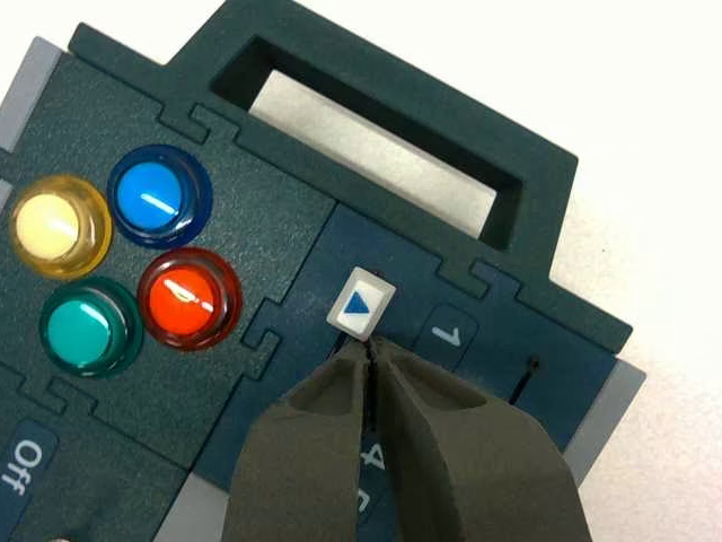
### Identify the one closer to the camera: the bottom slider near x=360, y=305 or point x=659, y=112.
The bottom slider near x=360, y=305

### Does the camera see point x=711, y=70 from a shorter distance than the handle near x=405, y=102? Return a boolean.
False

### In this picture, how far from the camera is point x=236, y=127?
0.147 meters

### Estimate how far from the lens point x=245, y=259 is.
0.149 meters

